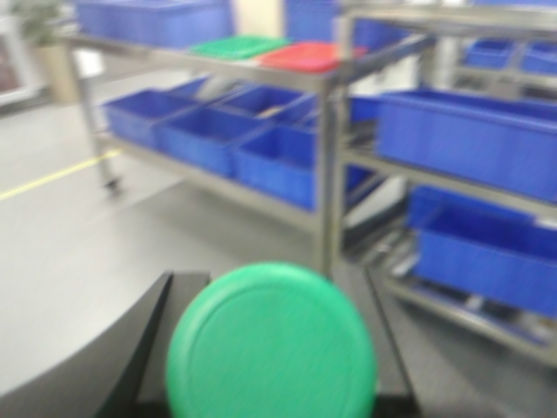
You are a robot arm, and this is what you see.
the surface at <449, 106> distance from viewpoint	1.01 m
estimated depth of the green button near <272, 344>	0.08 m
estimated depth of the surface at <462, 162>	1.04 m
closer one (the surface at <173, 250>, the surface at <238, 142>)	the surface at <238, 142>
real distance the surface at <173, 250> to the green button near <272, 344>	1.93 m
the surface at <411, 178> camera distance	1.14 m
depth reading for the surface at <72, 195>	2.44 m
